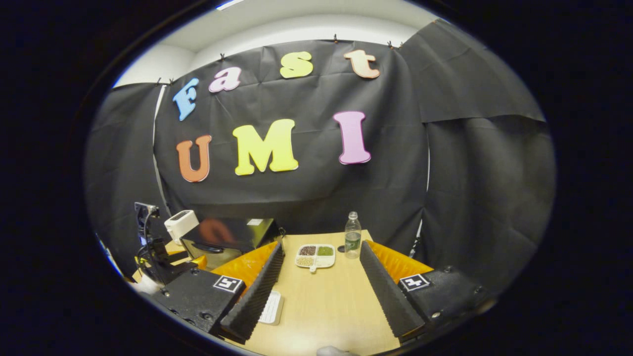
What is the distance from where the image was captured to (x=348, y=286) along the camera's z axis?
39.5cm

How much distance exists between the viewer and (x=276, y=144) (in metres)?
0.765

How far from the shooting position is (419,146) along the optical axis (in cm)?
72.3

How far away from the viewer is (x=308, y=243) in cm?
67.0

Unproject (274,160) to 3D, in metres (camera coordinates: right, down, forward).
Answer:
(-0.218, -0.116, 0.779)

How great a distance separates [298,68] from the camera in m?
0.671

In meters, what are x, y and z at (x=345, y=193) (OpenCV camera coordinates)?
(0.142, 0.070, 0.803)

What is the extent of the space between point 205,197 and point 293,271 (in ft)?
2.353

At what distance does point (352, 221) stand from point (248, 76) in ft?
3.374

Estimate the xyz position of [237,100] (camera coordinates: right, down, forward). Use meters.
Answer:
(-0.453, -0.519, 0.700)

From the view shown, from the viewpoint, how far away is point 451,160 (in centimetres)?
54.4

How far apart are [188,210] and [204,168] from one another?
32.6 cm

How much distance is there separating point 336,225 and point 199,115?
3.672 feet

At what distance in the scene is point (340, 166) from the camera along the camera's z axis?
76.9 centimetres

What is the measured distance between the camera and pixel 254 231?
48.1 centimetres

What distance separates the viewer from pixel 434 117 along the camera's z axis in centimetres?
57.9

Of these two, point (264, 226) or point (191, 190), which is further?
point (191, 190)

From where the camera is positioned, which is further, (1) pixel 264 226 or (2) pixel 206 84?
(2) pixel 206 84

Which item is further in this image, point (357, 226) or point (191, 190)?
point (191, 190)

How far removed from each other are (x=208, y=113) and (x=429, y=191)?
1406 millimetres

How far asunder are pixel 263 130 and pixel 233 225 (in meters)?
0.540
